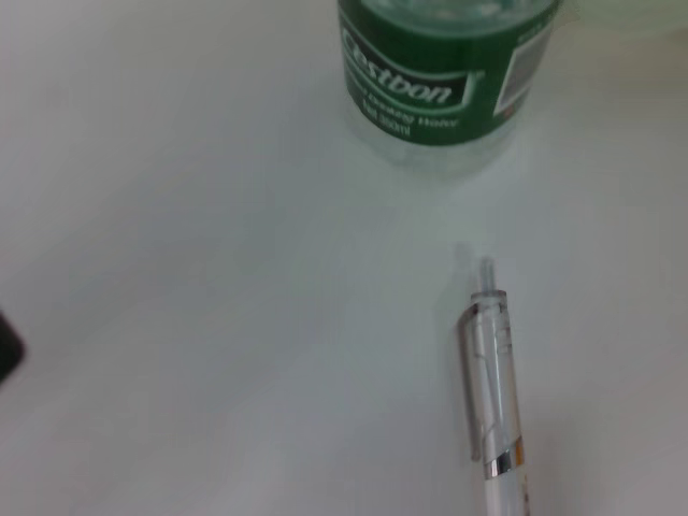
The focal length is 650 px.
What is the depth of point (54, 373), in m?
0.216
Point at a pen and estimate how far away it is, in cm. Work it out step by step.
Location: (484, 328)
Opposite edges: (464, 391), (515, 386)
Apparent size = sqrt((515 - 464)^2 + (391 - 386)^2) = 51 px
Actual size: about 1.6 cm
Distance = focal length * actual size / apparent size = 650 * 1.6 / 51 = 20.4 cm
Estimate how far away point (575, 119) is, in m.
0.231
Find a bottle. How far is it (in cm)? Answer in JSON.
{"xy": [441, 70], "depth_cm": 16.3}
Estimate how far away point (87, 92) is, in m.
0.244
